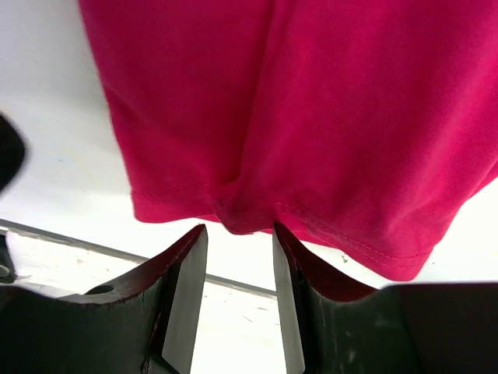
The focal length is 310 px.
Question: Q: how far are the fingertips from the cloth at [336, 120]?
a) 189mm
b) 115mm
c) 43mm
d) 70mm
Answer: d

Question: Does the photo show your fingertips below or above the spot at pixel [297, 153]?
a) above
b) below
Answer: b

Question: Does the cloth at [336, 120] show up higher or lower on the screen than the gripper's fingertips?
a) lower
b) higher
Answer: b

